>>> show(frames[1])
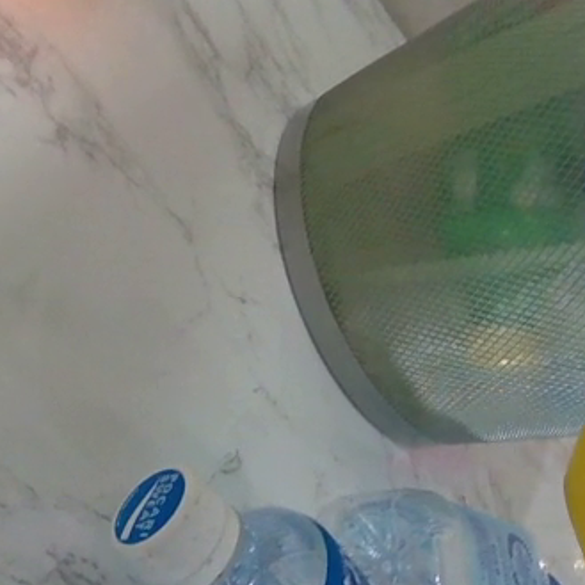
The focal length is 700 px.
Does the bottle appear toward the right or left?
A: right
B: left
A
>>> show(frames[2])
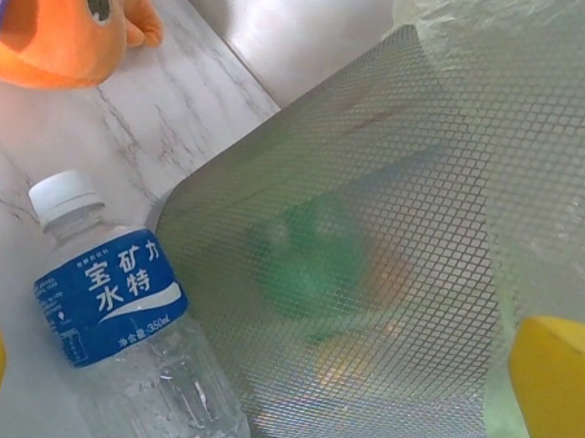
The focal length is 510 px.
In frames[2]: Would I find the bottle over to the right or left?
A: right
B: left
B
